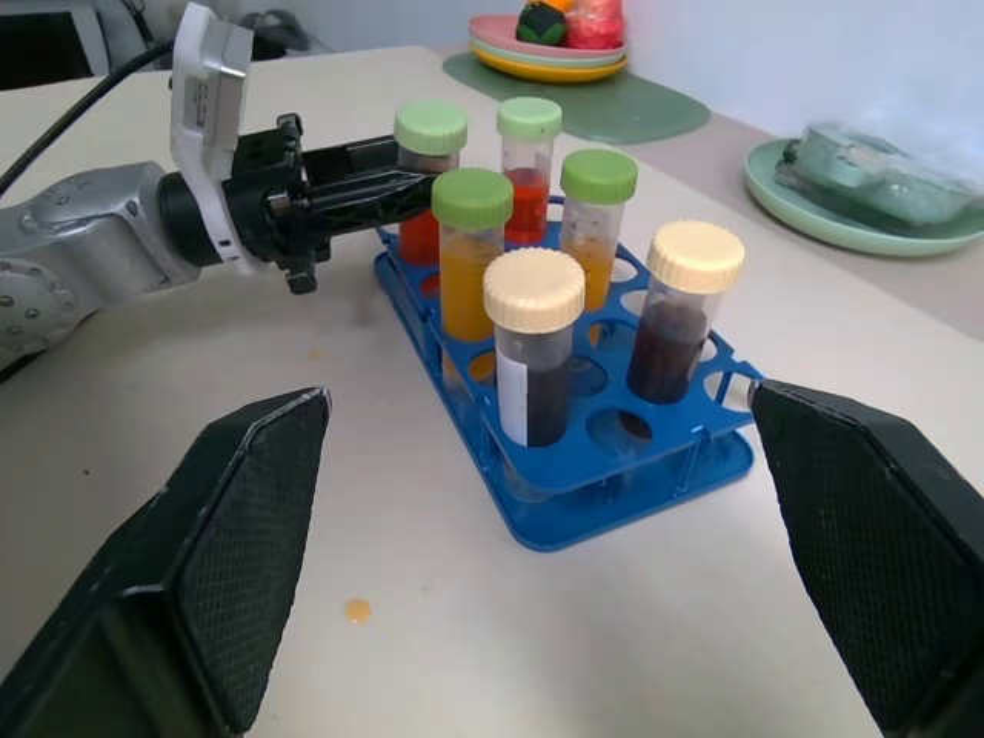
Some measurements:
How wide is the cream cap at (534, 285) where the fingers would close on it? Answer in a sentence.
A grasp on the cream cap at (534, 285) requires a jaw opening of about 3.2 cm.
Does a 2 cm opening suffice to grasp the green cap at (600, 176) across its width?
No.
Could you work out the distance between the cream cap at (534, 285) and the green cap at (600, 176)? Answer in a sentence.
The distance separating the cream cap at (534, 285) and the green cap at (600, 176) is roughly 9.4 cm.
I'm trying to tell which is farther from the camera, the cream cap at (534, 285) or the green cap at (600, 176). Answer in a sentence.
Comparing the cream cap at (534, 285) with the green cap at (600, 176), the object at greater depth is the green cap.
